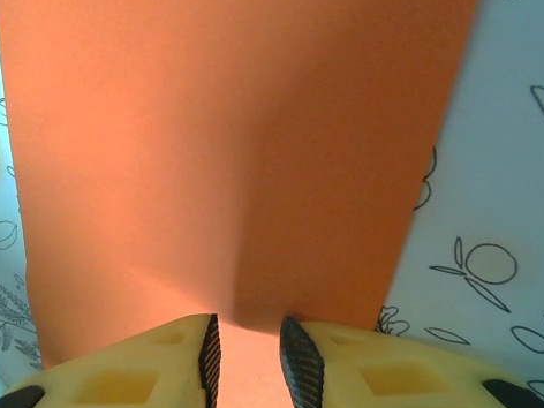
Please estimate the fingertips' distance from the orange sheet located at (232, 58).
56 mm.

